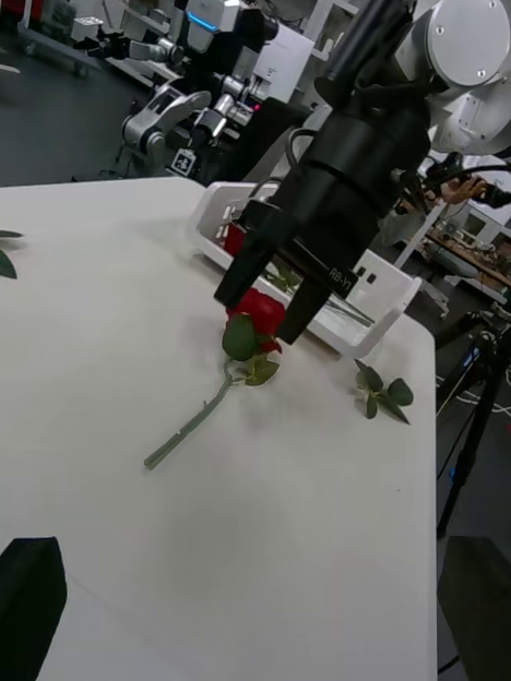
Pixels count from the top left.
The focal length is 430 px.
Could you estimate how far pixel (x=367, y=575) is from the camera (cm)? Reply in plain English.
From where the picture was taken, pixel (x=367, y=575) is about 37.8 cm away.
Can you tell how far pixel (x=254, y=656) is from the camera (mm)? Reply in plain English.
Looking through the camera, pixel (x=254, y=656) is about 285 mm away.
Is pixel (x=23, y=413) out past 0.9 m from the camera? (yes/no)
No
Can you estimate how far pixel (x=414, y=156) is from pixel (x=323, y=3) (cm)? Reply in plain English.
As the crow flies, pixel (x=323, y=3) to pixel (x=414, y=156) is 566.0 cm.
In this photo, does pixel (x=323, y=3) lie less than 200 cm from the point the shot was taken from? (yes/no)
No
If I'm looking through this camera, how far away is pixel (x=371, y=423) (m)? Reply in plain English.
In camera coordinates, pixel (x=371, y=423) has a depth of 0.575 m.
